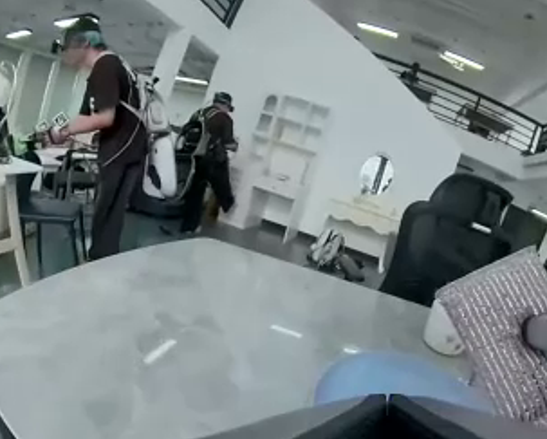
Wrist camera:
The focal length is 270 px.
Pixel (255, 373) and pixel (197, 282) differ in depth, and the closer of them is pixel (255, 373).
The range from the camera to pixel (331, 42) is 12 ft.
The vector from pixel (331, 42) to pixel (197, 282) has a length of 14 ft.
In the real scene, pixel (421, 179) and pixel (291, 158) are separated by 6 ft, point to point.
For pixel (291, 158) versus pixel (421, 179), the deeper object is pixel (291, 158).
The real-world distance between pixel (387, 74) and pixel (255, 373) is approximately 14 ft.
